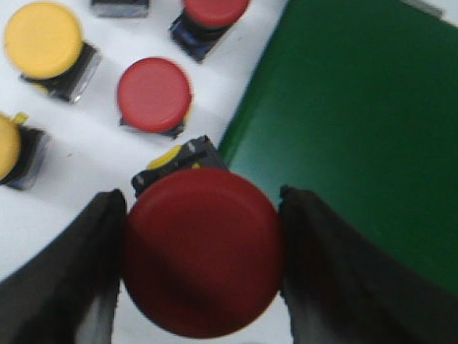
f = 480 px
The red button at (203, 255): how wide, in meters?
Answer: 0.038 m
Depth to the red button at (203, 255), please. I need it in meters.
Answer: 0.111 m
